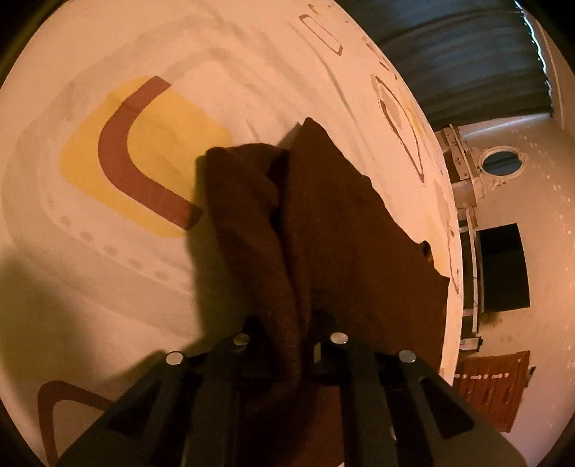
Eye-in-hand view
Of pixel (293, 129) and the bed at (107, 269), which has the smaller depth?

The bed at (107, 269)

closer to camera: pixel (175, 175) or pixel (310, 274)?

Pixel (175, 175)

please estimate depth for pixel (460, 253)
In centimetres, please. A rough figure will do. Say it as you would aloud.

Eighty-two centimetres

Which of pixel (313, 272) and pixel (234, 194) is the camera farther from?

Pixel (313, 272)

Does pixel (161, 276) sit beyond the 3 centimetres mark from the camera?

Yep

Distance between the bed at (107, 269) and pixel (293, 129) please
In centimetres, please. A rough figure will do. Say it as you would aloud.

Fourteen centimetres

